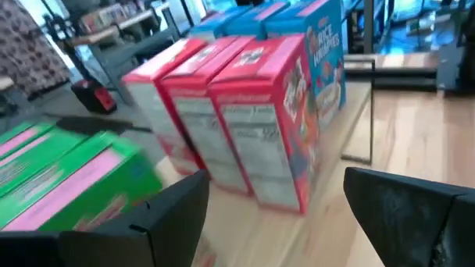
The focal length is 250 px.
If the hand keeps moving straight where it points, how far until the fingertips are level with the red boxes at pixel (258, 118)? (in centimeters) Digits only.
5.2

